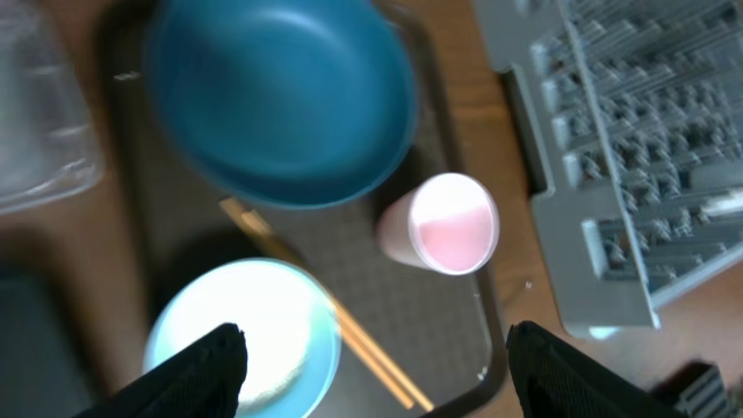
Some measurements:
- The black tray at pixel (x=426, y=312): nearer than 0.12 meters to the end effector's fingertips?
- No.
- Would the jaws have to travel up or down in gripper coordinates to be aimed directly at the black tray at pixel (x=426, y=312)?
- Down.
